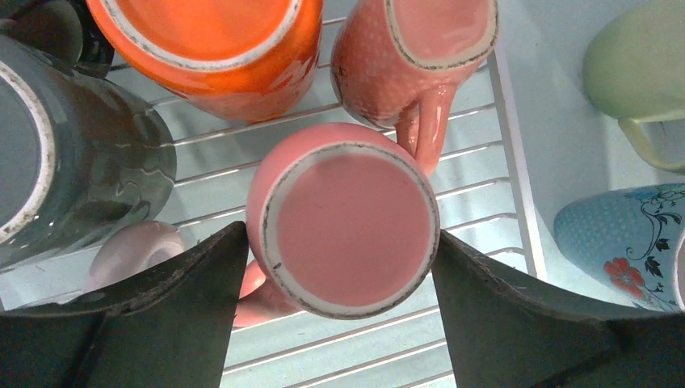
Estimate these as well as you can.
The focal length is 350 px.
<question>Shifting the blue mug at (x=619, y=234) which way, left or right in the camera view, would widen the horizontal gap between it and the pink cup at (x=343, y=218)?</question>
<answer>Right.</answer>
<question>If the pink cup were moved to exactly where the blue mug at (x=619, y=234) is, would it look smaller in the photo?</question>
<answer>Yes.</answer>
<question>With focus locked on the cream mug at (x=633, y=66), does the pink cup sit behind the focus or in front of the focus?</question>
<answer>In front of the focus.</answer>
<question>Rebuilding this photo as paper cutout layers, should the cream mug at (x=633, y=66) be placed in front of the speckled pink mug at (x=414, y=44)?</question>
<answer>No.</answer>
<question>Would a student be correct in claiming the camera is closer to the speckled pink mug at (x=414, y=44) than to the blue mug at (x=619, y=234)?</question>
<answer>Yes.</answer>
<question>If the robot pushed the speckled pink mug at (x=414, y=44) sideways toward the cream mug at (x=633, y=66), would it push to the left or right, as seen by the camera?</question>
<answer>Right.</answer>
